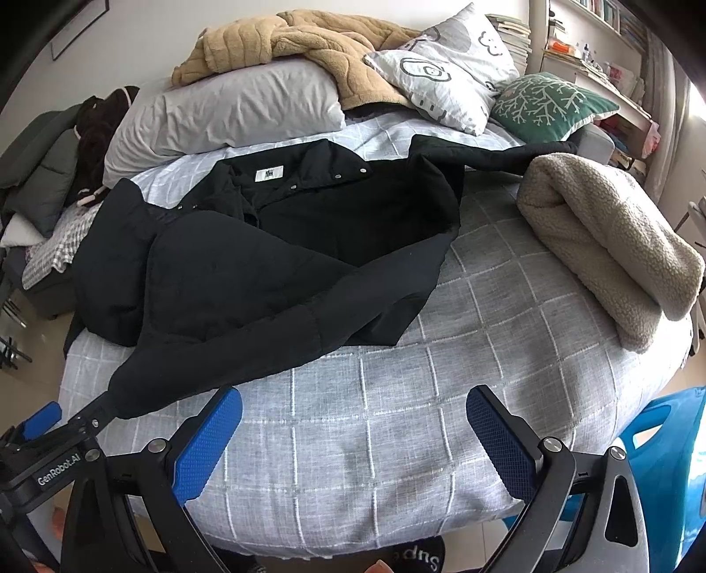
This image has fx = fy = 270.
is the camera less than 17 centimeters away from the spot at (525, 251)
Yes or no? no
Looking at this photo, what's the depth of the spot at (578, 226)? A rough figure will do. approximately 24 centimeters
Please estimate how far the spot at (525, 251) lies from the spot at (507, 167). A rough figure will do. approximately 12 centimeters
For the spot at (350, 257) and the spot at (582, 398), which is farther from the camera? the spot at (350, 257)
Is the spot at (507, 167) nearer the camera than the spot at (346, 296), or is it the reverse? the spot at (346, 296)
The spot at (582, 398) from the spot at (346, 296), distance? A rough figure will do. approximately 26 centimeters
